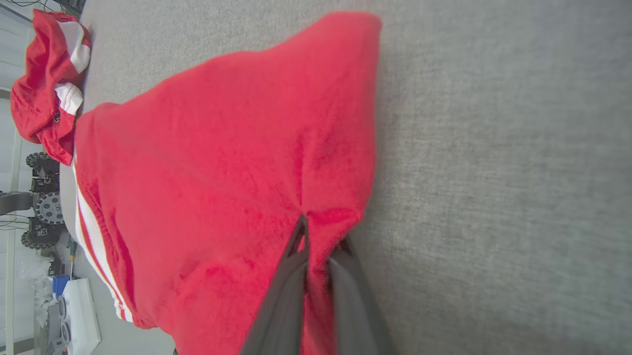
What's the distance from my viewpoint to pixel (44, 300) in centimetres? Leave out the unit.
Answer:
122.4
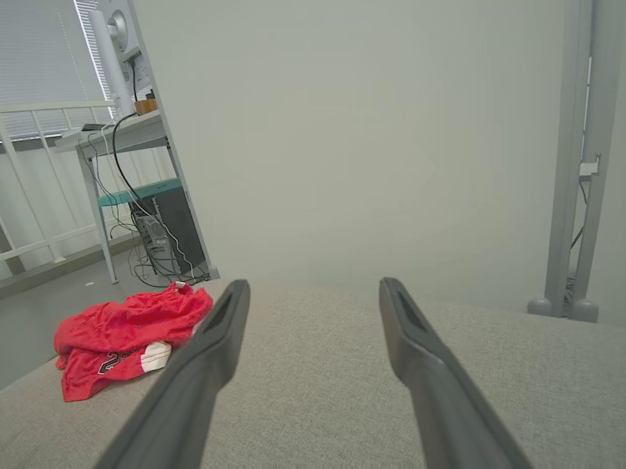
What's the distance from my viewpoint to the garment at (128, 332) in centimetres? Leave out the unit.
Answer:
41.0
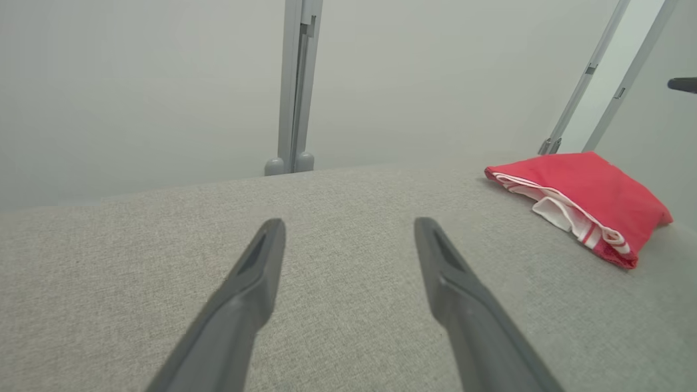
What's the distance from my viewpoint to the garment at (587, 203) in centimetres? Leave out the unit.
Answer:
36.3
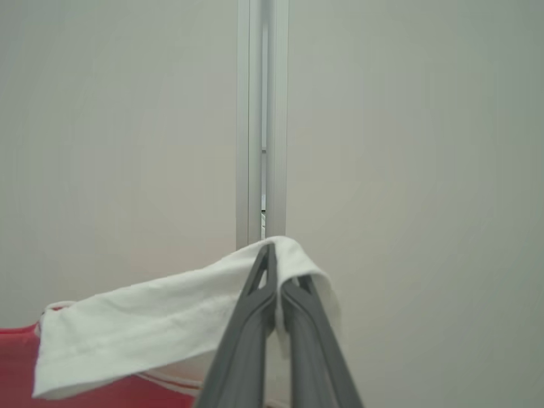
What's the distance from my viewpoint to pixel (494, 65) in centimetres? Leave out the unit.
Answer:
36.4
